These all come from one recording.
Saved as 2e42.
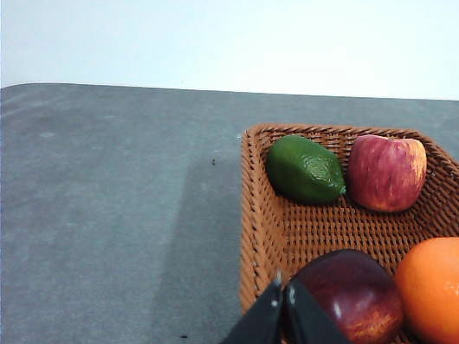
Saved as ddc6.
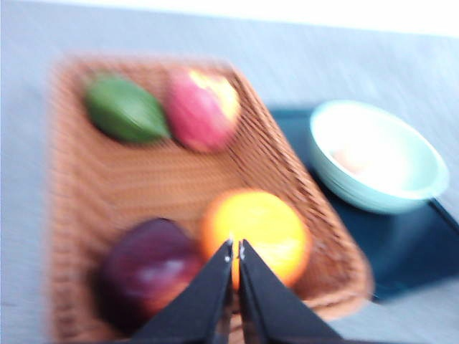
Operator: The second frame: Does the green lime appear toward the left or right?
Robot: left
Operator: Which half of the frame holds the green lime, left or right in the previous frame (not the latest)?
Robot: right
